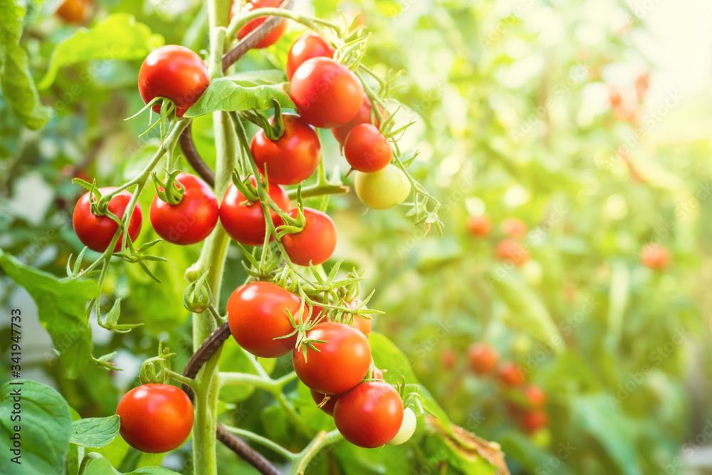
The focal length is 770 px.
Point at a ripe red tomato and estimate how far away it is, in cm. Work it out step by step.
Location: (333, 358)
Edge pixels: (299, 377), (367, 340)
Size in pixels = sqrt((367 - 299)^2 + (377 - 340)^2) = 77 px
Real size ≈ 3.1 cm
Distance = focal length * real size / size in pixels = 770 * 3.1 / 77 = 31.0 cm
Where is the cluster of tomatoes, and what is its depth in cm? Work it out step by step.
Location: (324, 359)
Edge pixels: (241, 285), (409, 436)
Size in pixels = sqrt((409 - 241)^2 + (436 - 285)^2) = 226 px
Real size ≈ 9.0 cm
Distance = focal length * real size / size in pixels = 770 * 9.0 / 226 = 30.7 cm
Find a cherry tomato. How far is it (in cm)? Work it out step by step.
Location: (155, 417)
Edge pixels: (121, 419), (192, 416)
Size in pixels = sqrt((192 - 121)^2 + (419 - 416)^2) = 71 px
Real size ≈ 2.9 cm
Distance = focal length * real size / size in pixels = 770 * 2.9 / 71 = 31.5 cm
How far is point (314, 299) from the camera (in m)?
0.327
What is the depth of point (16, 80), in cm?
41.9
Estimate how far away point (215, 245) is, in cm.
35.4
